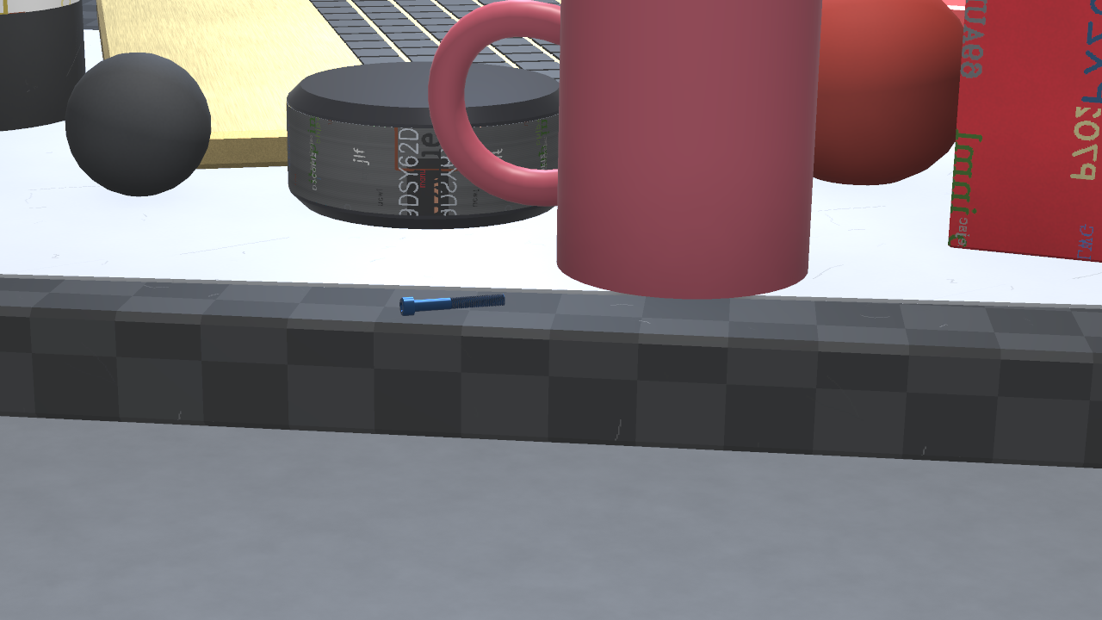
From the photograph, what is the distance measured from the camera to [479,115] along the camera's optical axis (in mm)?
575

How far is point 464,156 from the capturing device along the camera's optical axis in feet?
1.806

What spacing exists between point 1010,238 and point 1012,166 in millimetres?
20

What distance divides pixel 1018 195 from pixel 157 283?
233 millimetres

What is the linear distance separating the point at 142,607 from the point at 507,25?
152.9 centimetres

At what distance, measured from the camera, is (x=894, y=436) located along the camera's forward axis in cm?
49.3

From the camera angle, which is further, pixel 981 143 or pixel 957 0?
pixel 957 0

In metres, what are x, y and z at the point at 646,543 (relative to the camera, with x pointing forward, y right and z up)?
(2.143, 0.099, -0.244)

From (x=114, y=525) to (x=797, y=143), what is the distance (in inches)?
68.84

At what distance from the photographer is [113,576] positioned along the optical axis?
6.700 ft

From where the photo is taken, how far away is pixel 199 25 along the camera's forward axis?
86.1 centimetres

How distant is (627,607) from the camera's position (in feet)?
6.531

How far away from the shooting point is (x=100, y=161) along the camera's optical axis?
597 mm

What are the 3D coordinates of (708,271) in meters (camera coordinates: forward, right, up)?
(0.517, 0.040, 0.010)

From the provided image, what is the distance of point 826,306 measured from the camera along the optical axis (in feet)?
1.701

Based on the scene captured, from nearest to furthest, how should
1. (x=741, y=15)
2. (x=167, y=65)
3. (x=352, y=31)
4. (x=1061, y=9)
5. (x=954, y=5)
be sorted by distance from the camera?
1. (x=741, y=15)
2. (x=1061, y=9)
3. (x=167, y=65)
4. (x=954, y=5)
5. (x=352, y=31)

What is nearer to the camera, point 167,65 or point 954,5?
point 167,65

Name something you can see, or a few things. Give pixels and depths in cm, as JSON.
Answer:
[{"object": "ball", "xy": [138, 124], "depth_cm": 59.1}, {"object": "mug", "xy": [659, 138], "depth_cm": 50.8}]
